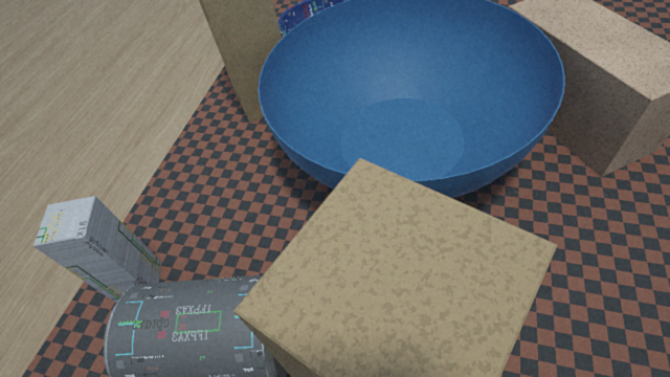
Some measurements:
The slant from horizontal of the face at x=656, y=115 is 90°.
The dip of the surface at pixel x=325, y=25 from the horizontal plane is 80°.
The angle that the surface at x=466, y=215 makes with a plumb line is 90°.
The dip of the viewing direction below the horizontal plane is 52°.
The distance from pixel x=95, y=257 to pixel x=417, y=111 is 33cm.
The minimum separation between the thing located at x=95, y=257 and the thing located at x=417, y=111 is 13cm.
